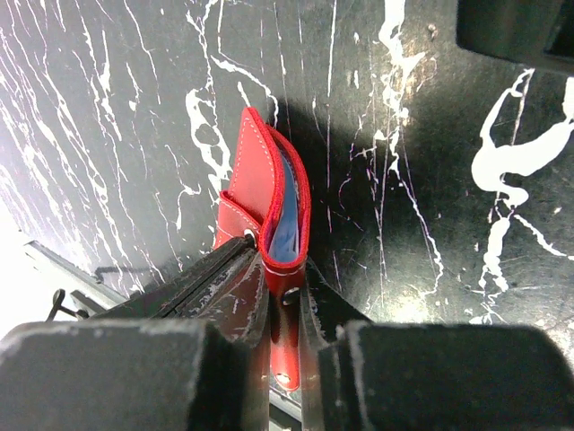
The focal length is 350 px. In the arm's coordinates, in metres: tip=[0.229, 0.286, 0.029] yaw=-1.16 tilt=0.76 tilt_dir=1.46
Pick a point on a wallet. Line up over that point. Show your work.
Wallet: pixel (273, 162)
Going straight down, the gripper lands at: (310, 247)
Gap right in the image ≈ 0.000 m
Gap up in the image ≈ 0.048 m
Image right, in the arm's axes = (cos(yaw), sin(yaw)) = (cos(-1.16), sin(-1.16)) = (0.399, -0.917)
Image up, in the arm's axes = (-sin(yaw), cos(yaw)) = (0.917, 0.399)
Move = gap right × image right + gap up × image up = 0.000 × (0.399, -0.917) + 0.048 × (0.917, 0.399) = (0.044, 0.019) m
Target = tip + move = (0.229, 0.286) + (0.044, 0.019) = (0.273, 0.305) m
Length of the move = √(0.044² + 0.019²) = 0.048 m
Lined up before moving (within 0.02 m)? 0.048 ≥ 0.02, so no
